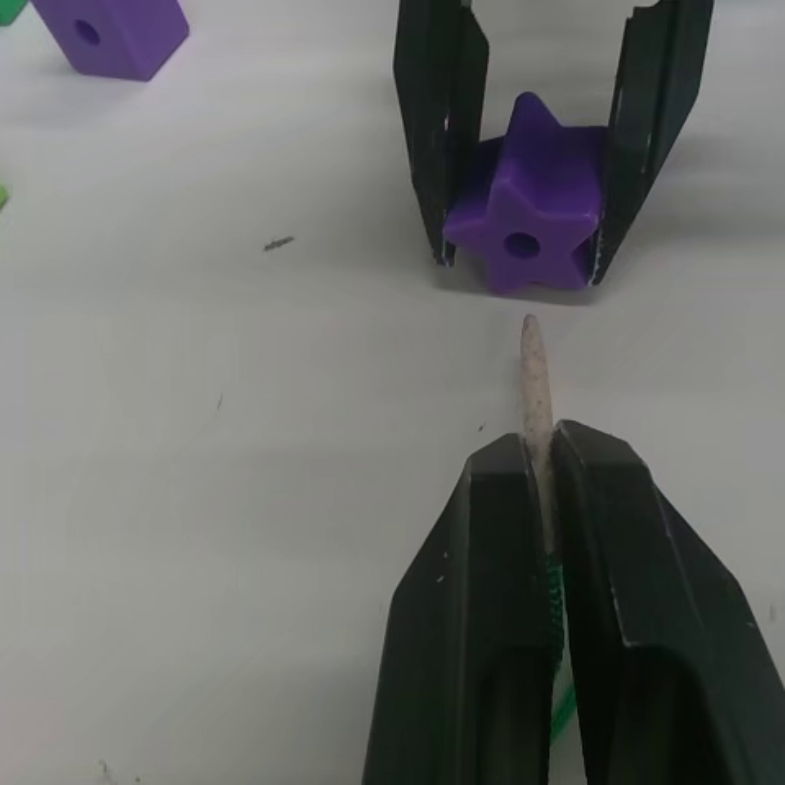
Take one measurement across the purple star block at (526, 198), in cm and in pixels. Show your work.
Actual size ~ 3.9 cm
Endpoints: (510, 290), (543, 105)
Size in the image = sqrt((543 - 510)**2 + (290 - 105)**2) = 188 px
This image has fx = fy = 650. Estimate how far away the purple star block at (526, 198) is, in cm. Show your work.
Depth = focal length * actual size / size in the image = 650 * 3.9 / 188 = 13.5 cm
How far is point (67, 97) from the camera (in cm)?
21.0
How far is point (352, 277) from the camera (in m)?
0.152
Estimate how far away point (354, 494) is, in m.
0.122
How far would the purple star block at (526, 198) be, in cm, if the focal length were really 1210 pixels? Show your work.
Depth = focal length * actual size / size in the image = 1210 * 3.9 / 188 = 25.1 cm
